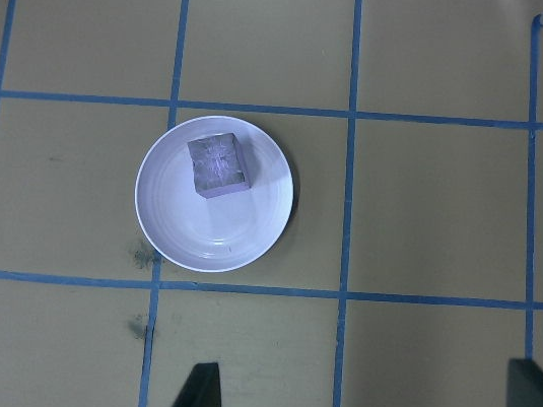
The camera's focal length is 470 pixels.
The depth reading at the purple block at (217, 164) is 552mm.
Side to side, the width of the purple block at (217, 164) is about 59mm.
